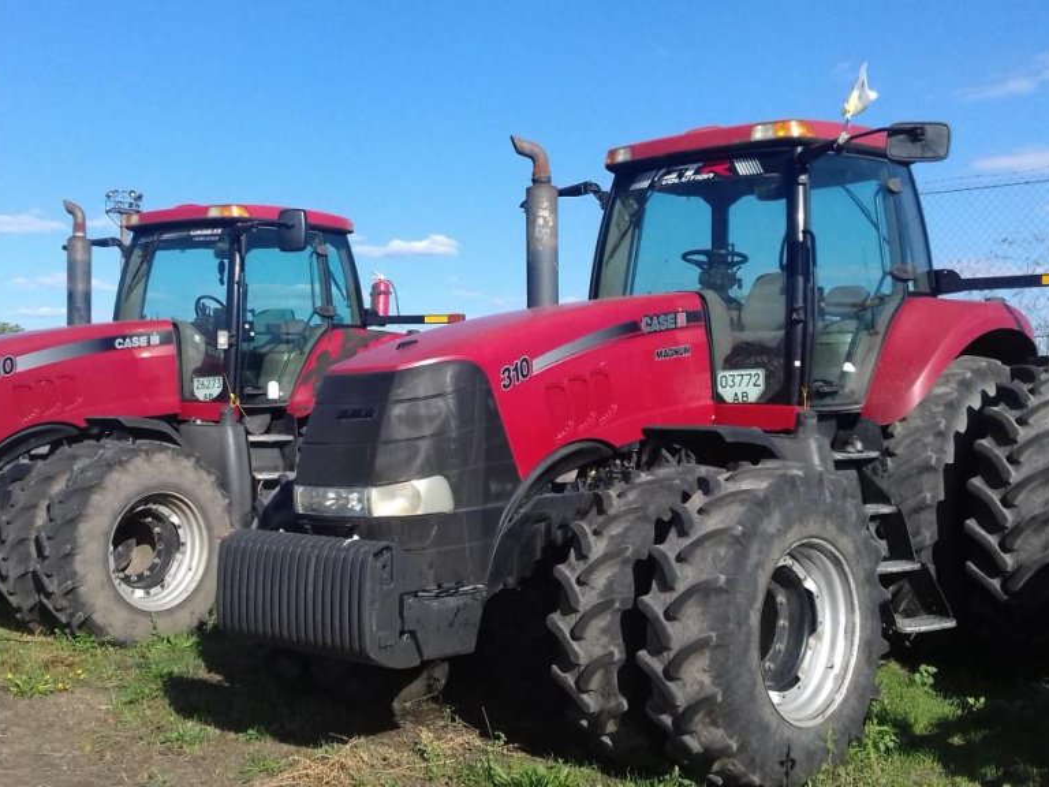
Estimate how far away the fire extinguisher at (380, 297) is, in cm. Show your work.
Endpoints: (385, 276), (377, 315)
Actual size ~ 32.0 cm
Size in pixels = sqrt((385 - 377)**2 + (315 - 276)**2) = 40 px
Focal length ~ 1210 px
Distance from the camera = focal length * actual size / size in pixels = 1210 * 32.0 / 40 = 968.0 cm
